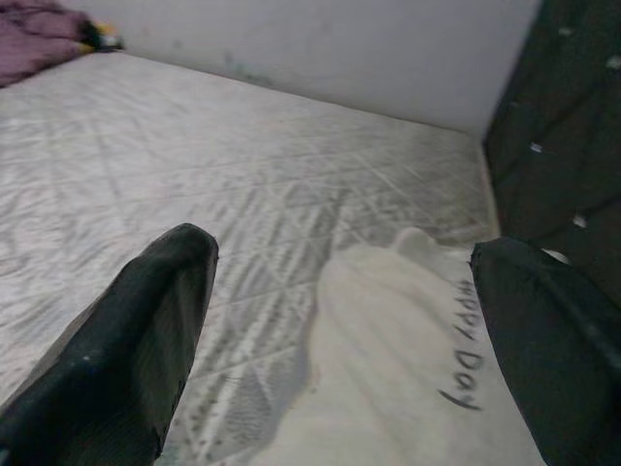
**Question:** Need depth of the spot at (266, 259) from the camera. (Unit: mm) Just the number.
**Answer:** 657

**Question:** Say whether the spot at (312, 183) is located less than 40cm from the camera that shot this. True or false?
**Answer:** False.

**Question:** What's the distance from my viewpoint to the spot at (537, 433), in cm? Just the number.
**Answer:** 7.7

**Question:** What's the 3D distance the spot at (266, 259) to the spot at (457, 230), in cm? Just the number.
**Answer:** 39.1

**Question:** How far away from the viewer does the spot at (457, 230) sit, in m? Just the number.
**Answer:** 0.785

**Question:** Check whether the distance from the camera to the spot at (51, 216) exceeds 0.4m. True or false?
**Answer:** True.

